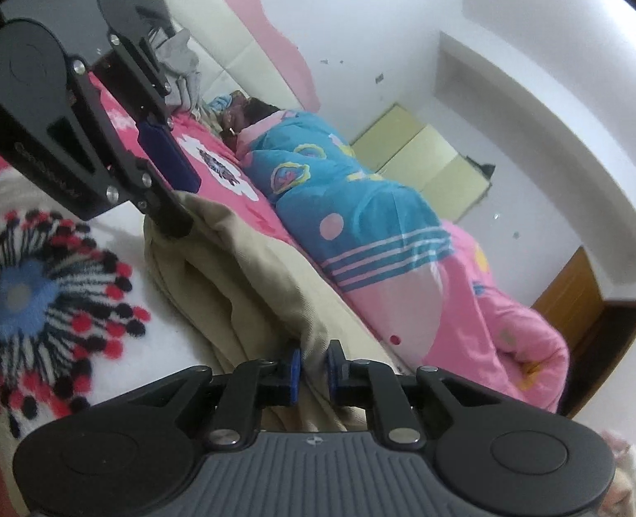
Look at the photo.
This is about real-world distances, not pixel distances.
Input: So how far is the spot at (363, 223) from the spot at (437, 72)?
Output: That's roughly 2.92 m.
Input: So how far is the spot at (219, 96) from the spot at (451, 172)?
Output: That's roughly 2.01 m.
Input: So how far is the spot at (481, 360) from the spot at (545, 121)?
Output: That's roughly 2.45 m.
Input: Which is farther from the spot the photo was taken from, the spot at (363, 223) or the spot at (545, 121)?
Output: The more distant is the spot at (545, 121).
